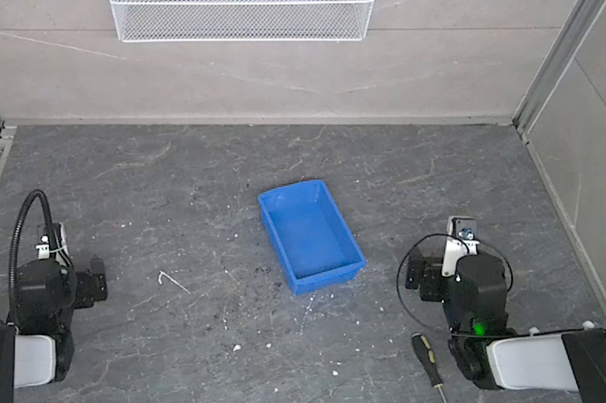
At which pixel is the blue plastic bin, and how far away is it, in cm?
(312, 240), 100.7 cm
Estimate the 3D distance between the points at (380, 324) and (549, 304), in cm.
30.3
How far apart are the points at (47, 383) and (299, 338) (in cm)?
41.8
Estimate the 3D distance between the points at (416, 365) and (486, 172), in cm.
46.7
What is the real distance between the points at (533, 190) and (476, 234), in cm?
40.5
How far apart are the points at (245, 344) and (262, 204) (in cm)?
25.1
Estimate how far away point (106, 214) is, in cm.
108.2
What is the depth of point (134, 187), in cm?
112.3
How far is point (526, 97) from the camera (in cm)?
122.5
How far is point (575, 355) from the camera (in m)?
0.508
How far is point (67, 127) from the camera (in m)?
1.227
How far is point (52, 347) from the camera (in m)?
0.681
